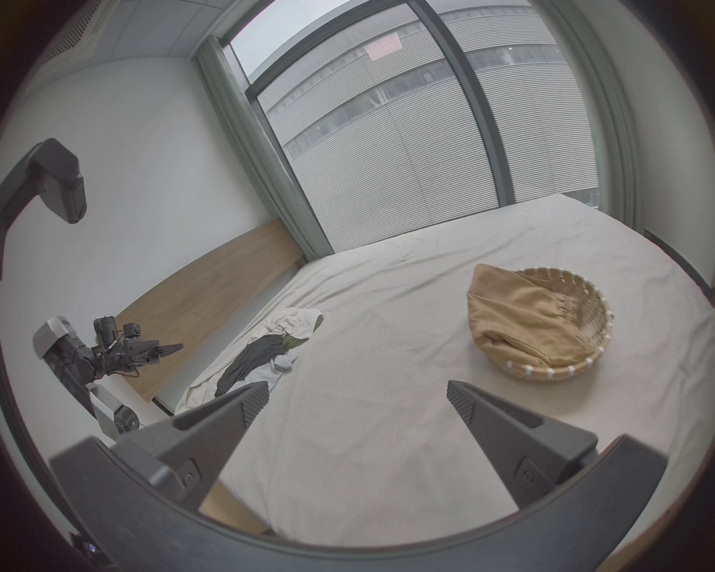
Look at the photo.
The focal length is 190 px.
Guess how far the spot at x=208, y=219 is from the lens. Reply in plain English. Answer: The estimated depth of the spot at x=208, y=219 from the camera is 1051mm.
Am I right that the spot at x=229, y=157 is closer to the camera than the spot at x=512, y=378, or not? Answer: no
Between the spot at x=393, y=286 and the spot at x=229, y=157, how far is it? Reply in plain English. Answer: distance from the spot at x=229, y=157 to the spot at x=393, y=286 is roughly 1636mm
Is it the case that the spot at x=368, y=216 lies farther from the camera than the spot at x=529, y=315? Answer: yes
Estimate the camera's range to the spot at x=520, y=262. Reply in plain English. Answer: The camera is separated from the spot at x=520, y=262 by 494mm.
